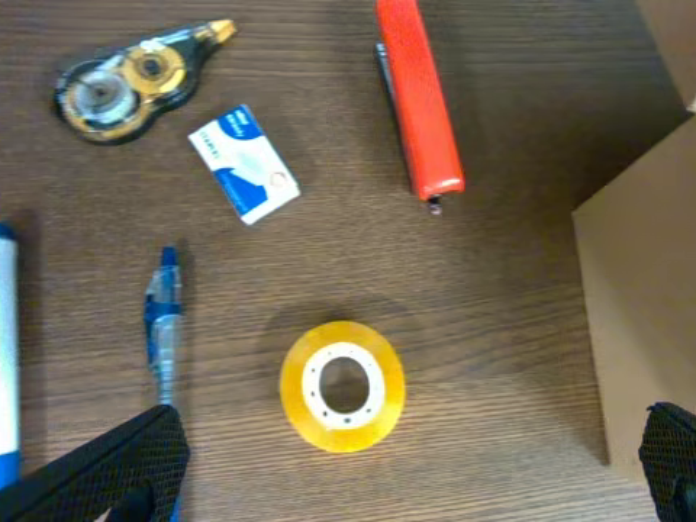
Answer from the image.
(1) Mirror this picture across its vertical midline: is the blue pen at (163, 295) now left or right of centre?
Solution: right
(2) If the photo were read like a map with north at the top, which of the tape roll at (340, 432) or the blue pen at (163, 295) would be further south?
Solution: the tape roll
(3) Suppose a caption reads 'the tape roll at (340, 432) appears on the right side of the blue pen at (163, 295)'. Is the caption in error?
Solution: no
